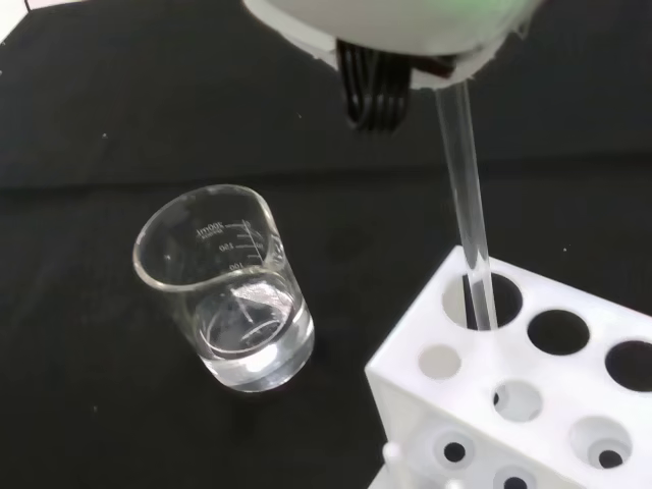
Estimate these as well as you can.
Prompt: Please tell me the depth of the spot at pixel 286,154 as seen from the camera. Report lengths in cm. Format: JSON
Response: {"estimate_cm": 47.8}

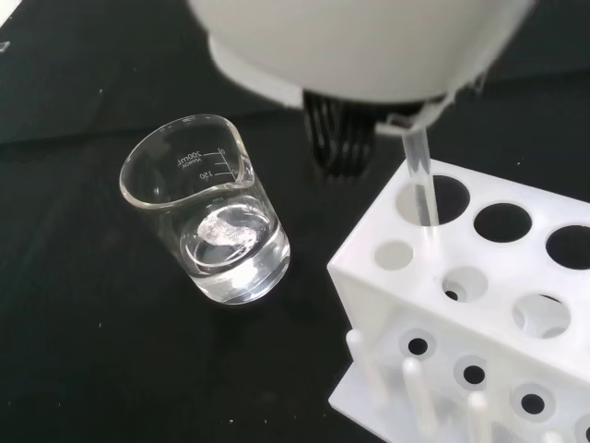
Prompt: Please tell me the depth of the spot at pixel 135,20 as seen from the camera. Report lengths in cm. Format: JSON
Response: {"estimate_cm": 62.6}

